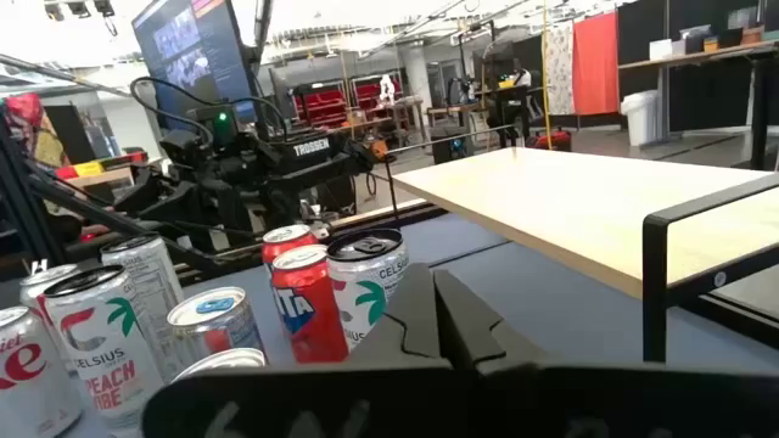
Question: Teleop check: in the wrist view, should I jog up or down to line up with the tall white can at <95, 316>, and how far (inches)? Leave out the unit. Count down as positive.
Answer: 4.7

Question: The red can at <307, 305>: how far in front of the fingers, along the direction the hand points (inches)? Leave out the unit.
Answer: 8.5

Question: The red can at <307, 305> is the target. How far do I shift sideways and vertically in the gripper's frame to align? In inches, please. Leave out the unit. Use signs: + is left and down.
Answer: (3.6, 5.6)

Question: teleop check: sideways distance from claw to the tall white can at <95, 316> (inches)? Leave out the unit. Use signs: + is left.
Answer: 9.6

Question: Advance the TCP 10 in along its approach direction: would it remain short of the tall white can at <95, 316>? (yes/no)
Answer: No

